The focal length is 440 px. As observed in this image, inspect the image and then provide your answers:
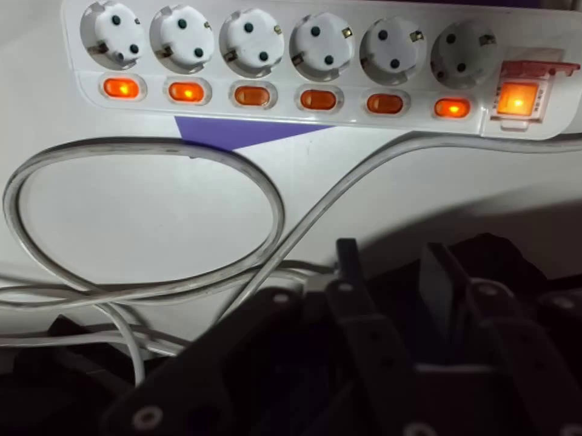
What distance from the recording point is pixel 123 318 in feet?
1.387

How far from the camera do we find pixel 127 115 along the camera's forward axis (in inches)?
13.27

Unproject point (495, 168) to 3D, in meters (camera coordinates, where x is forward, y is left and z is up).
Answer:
(0.326, -0.153, 0.037)

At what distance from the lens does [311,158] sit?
1.108 ft

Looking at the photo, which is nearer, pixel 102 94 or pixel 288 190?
pixel 102 94

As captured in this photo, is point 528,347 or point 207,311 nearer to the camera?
point 528,347

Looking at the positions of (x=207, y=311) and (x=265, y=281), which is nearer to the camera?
(x=265, y=281)

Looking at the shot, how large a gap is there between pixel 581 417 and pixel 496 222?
11.85 inches

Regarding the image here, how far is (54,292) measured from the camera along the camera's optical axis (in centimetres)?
41.2

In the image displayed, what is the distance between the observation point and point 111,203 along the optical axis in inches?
14.55

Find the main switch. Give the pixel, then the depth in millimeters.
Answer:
(518, 98), 266 millimeters

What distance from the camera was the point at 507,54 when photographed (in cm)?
25.6

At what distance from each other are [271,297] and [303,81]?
0.624 ft

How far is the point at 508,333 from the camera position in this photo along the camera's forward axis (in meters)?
0.097

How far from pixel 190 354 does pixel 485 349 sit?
0.069 meters

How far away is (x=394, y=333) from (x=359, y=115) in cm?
20.7

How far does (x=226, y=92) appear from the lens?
28.6 centimetres

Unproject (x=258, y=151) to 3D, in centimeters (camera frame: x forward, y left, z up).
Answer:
(34.0, 2.4, 5.1)
